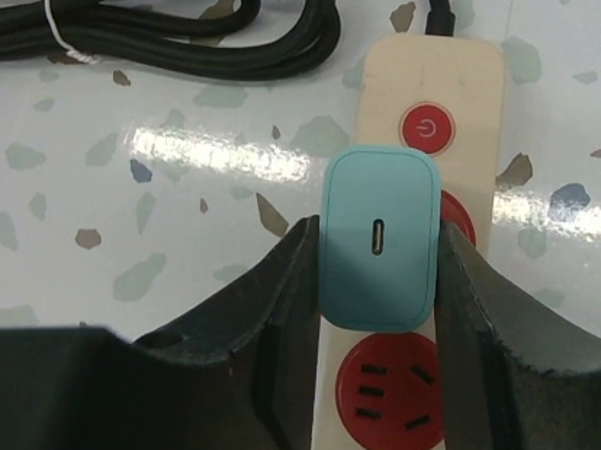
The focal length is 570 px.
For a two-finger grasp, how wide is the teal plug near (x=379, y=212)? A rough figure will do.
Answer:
About 3 cm across.
